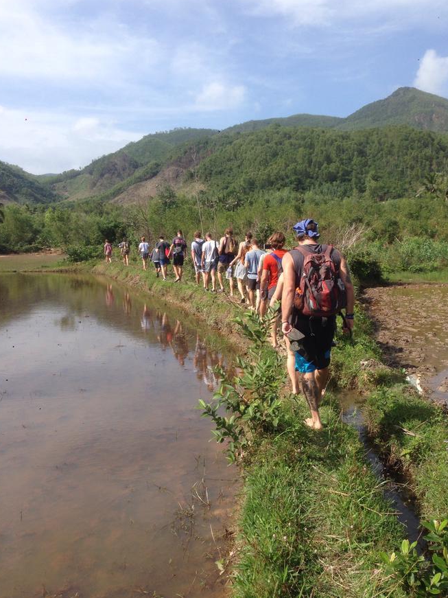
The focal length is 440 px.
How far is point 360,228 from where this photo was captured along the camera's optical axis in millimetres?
19453

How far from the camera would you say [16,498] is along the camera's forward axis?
3927 millimetres

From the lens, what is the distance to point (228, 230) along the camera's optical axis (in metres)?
10.4

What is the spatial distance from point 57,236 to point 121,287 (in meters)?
26.6

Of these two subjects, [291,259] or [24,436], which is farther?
[24,436]

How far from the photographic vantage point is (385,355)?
762 cm

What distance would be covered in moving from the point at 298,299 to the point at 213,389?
3.01 m

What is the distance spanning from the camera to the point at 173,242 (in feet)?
47.2

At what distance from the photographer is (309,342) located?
162 inches

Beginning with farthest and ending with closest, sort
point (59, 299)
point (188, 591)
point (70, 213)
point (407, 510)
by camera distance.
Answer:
point (70, 213) → point (59, 299) → point (407, 510) → point (188, 591)

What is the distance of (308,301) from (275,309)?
340 mm

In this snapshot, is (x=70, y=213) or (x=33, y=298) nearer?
(x=33, y=298)

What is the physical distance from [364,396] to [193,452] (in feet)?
8.34

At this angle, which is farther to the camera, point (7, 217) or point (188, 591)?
point (7, 217)

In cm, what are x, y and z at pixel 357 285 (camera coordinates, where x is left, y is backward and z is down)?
(-459, -1518, -45)

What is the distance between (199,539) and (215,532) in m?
0.14

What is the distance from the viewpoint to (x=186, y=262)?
62.3 ft

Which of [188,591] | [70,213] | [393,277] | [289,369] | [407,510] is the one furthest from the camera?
[70,213]

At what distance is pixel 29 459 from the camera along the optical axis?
4597mm

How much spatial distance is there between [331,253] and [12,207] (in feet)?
213

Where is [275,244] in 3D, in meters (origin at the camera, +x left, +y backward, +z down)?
(-0.80, -6.86, -0.86)

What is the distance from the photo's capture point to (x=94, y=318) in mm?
12346

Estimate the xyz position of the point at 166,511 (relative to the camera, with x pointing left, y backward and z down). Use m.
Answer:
(0.49, -3.72, 1.80)
